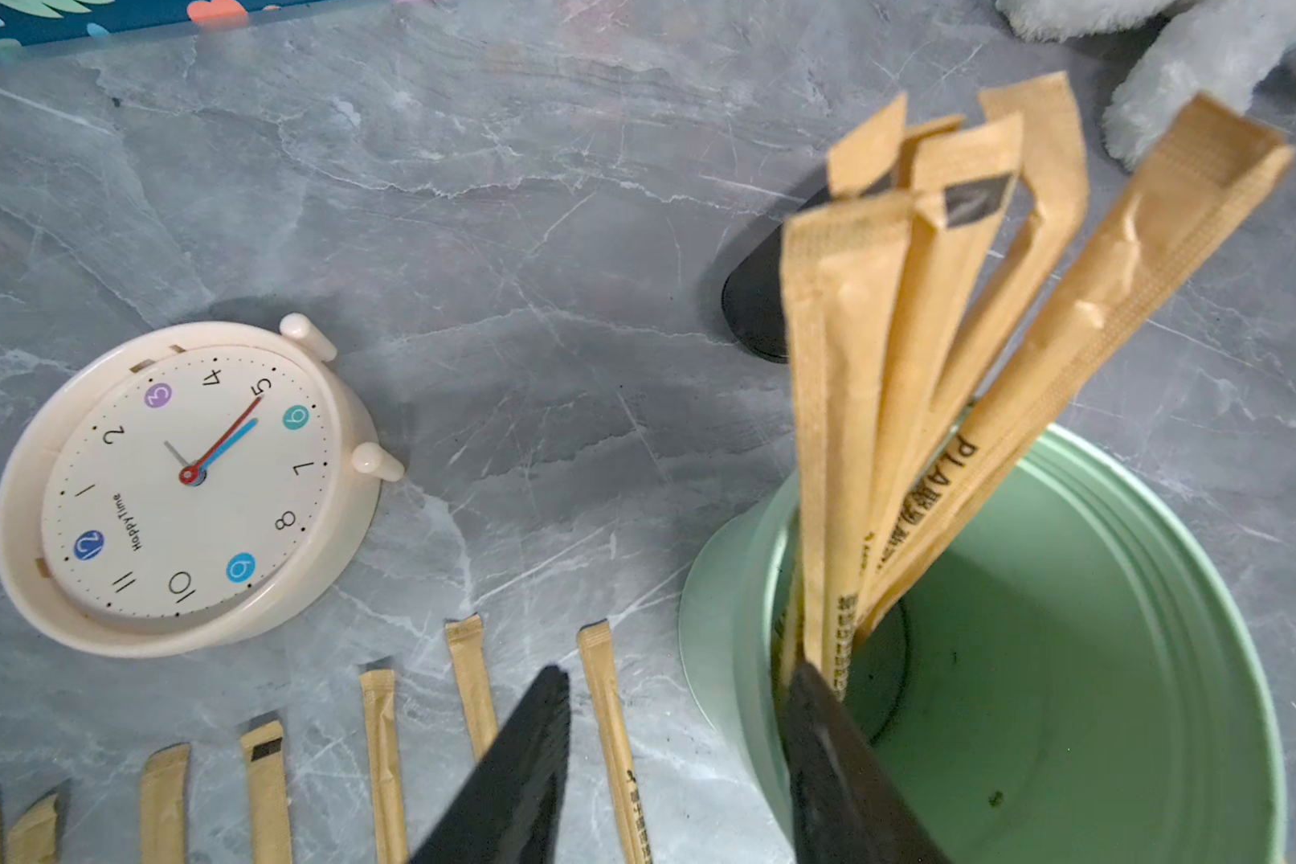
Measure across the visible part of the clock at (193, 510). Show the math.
True size ~ 13.0 cm
Edges: (106, 354), (261, 632)
Size in the image = sqrt((261 - 106)**2 + (632 - 354)**2) = 318 px
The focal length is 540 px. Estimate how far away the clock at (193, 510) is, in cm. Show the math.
Distance = focal length * true size / size in the image = 540 * 13.0 / 318 = 22.1 cm
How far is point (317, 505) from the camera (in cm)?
22.1
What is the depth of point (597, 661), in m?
0.234
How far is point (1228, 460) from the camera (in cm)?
29.9
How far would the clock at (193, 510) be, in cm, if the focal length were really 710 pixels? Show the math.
Distance = focal length * true size / size in the image = 710 * 13.0 / 318 = 29.0 cm
